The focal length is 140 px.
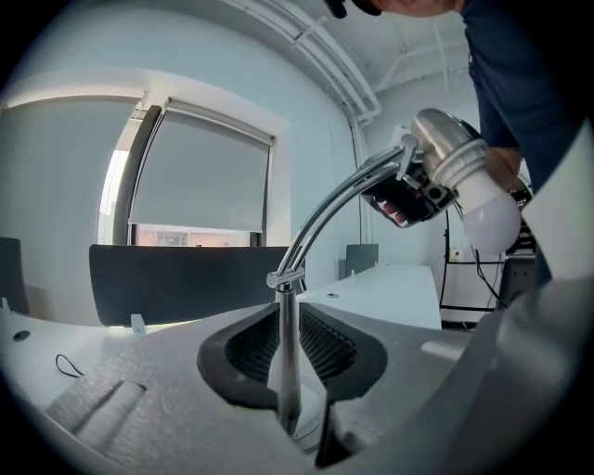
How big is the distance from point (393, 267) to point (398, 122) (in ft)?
5.968

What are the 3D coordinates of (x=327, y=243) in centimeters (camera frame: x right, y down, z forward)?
(22.2, 4.9, 98.1)

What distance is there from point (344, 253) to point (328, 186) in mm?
579

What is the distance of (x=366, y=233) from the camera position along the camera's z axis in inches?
56.45

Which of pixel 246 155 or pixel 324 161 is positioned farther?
pixel 324 161

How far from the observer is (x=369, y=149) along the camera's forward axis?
1.569 metres

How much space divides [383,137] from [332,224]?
153.3 cm

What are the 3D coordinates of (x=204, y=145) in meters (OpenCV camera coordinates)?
(-0.482, -0.485, 0.585)

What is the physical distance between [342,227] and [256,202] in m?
0.739

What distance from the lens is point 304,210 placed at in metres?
0.809

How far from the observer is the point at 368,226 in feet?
4.670

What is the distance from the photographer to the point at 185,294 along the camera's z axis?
13.50 inches

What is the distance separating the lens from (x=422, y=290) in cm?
60.8

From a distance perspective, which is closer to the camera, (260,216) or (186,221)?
(186,221)

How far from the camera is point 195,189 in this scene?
1.883 feet

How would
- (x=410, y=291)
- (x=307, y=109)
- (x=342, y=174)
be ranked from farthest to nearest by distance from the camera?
(x=342, y=174) > (x=307, y=109) > (x=410, y=291)

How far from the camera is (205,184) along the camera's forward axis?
1.991ft

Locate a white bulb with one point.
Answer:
[468, 181]
